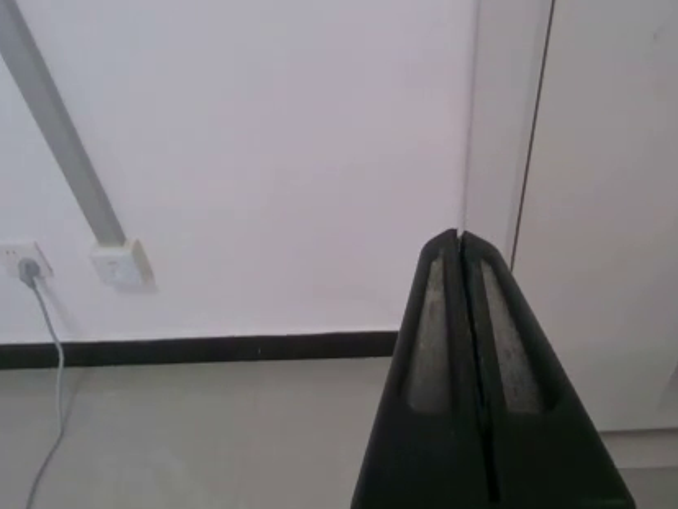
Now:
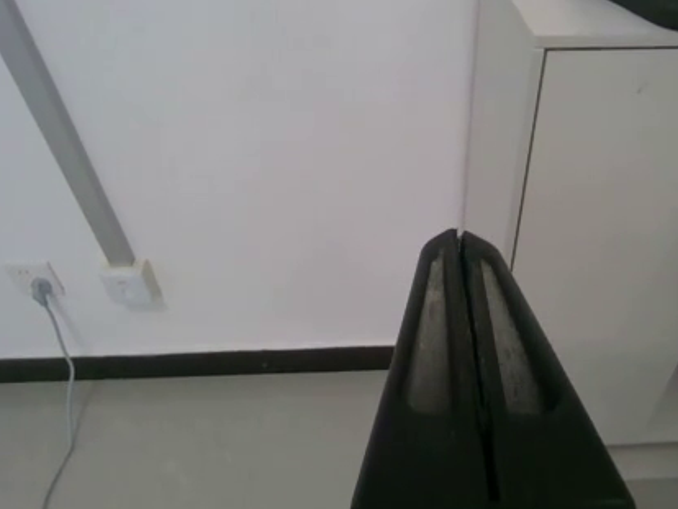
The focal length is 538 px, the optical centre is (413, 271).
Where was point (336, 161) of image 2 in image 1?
[333, 134]
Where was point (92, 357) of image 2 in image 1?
[82, 343]
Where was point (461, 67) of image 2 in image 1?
[463, 34]
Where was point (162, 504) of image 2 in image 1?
[154, 493]
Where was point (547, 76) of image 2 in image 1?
[556, 22]
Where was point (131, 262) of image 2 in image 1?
[122, 242]
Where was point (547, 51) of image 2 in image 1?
out of view
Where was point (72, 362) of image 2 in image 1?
[62, 348]
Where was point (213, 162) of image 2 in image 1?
[205, 135]
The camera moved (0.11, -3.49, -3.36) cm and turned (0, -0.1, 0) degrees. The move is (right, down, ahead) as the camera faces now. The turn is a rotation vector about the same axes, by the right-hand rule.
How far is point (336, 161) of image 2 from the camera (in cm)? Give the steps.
Match in image 1: (333, 134)
Lens distortion: small
Corrected for the turn = (333, 134) rotated by (0, 0.1, 0) degrees = (334, 134)
Disparity in y = 134 - 161 = -27 px
Pixels from centre = 134 - 271 = -137 px
Depth = (focal length × move down - pixels from centre × move ahead) / disparity = (538 × (-3.49) - (-137) × (-3.36)) / (-27) = (-1877.62 - 460.32) / (-27) = -2337.94 / (-27) = 86.6 cm
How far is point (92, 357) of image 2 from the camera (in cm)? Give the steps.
Match in image 1: (82, 343)
Lens distortion: small
Corrected for the turn = (82, 343) rotated by (0, 0.1, 0) degrees = (83, 343)
Disparity in y = 343 - 357 = -14 px
Pixels from centre = 343 - 271 = 72 px
Depth = (focal length × move down - pixels from centre × move ahead) / disparity = (538 × (-3.49) - 72 × (-3.36)) / (-14) = (-1877.62 - (-241.92)) / (-14) = -1635.7 / (-14) = 116.8 cm
